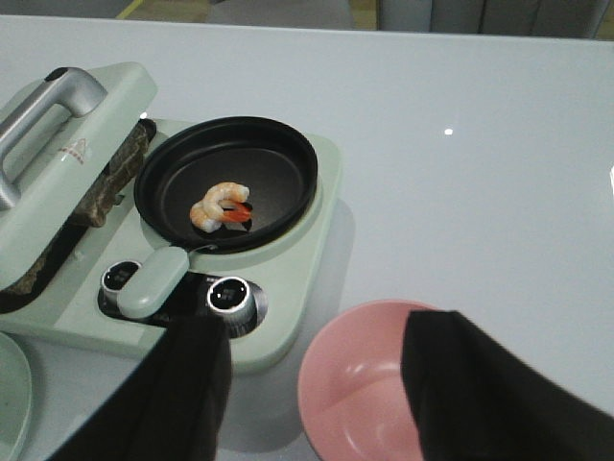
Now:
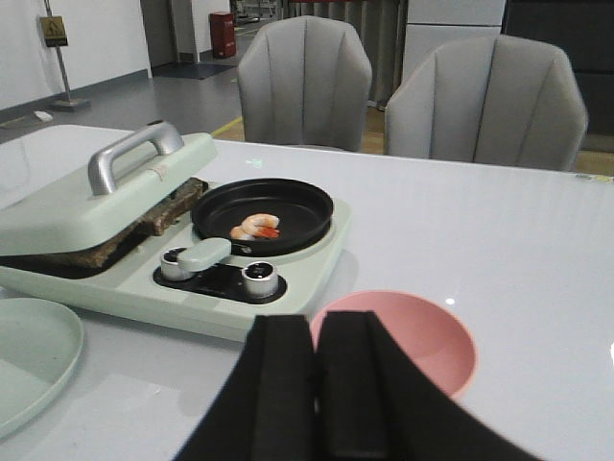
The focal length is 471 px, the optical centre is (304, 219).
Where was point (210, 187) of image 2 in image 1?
[158, 134]
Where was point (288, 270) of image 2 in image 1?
[267, 272]
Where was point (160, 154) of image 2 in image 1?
[75, 115]
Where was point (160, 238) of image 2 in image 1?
[102, 231]
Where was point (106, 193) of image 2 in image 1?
[6, 208]
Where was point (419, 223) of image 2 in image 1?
[424, 143]
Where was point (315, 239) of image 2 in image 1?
[297, 216]
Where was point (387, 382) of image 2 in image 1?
on the gripper
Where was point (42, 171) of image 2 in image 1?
out of view
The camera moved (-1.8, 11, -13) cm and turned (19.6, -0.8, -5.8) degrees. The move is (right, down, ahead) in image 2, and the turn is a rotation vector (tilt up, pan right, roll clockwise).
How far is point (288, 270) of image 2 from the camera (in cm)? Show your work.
In image 1: (267, 272)
Lens distortion: small
Without the rotation = (267, 272) rotated by (-19.6, 0.8, 5.8) degrees = (256, 444)
Parallax in y = 444 - 270 = 174 px
Pixels from centre = 444 - 219 = 225 px
Depth = (focal length * move down - pixels from centre * move ahead) / parallax = (471 * 11 - 225 * (-13)) / 174 = (5181 - (-2925)) / 174 = 8106 / 174 = 46.6 cm
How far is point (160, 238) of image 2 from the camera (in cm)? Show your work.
In image 1: (102, 231)
Lens distortion: small
Without the rotation = (102, 231) rotated by (-19.6, 0.8, 5.8) degrees = (89, 377)
Parallax in y = 377 - 238 = 139 px
Pixels from centre = 377 - 219 = 158 px
Depth = (focal length * move down - pixels from centre * move ahead) / parallax = (471 * 11 - 158 * (-13)) / 139 = (5181 - (-2054)) / 139 = 7235 / 139 = 52.1 cm
